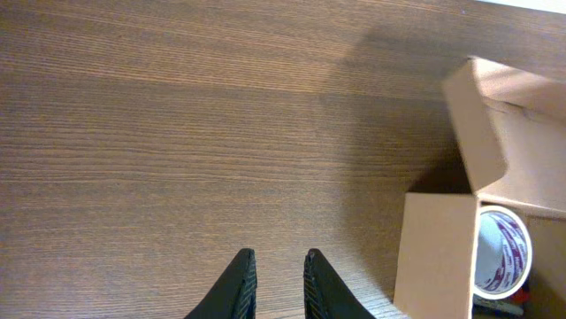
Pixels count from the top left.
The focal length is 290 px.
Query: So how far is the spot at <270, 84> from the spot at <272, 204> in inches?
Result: approximately 5.3 in
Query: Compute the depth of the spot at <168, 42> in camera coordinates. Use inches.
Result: approximately 12.1 in
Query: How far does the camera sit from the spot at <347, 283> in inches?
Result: approximately 12.9 in
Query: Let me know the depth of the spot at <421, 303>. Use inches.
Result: approximately 11.6 in
